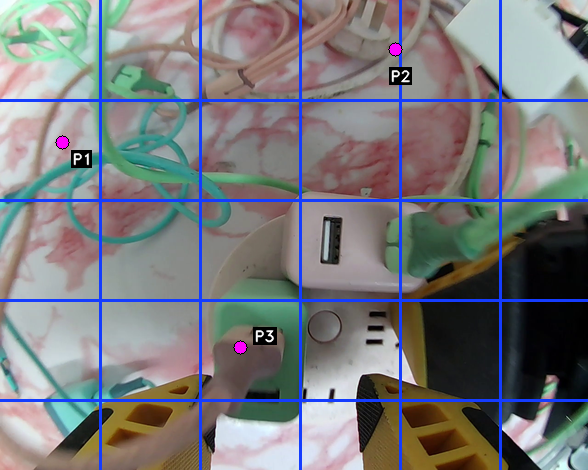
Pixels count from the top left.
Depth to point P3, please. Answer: ~2.7 inches
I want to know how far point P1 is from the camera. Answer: ~6.0 inches
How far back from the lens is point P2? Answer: ~6.1 inches
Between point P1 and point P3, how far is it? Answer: ~7.1 inches
